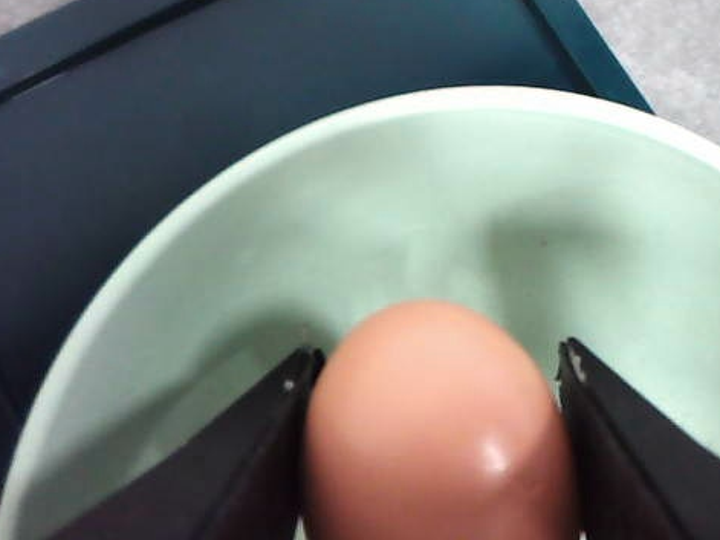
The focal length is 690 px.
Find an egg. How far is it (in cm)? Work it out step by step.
Pixel: (436, 450)
Opposite edges: (304, 433), (566, 433)
Apparent span = 566 - 304 = 262 px
Physical span: about 3.8 cm
Depth = focal length * physical span / apparent span = 690 * 3.8 / 262 = 10.0 cm
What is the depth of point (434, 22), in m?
0.169
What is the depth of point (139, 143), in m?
0.156
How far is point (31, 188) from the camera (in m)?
0.151
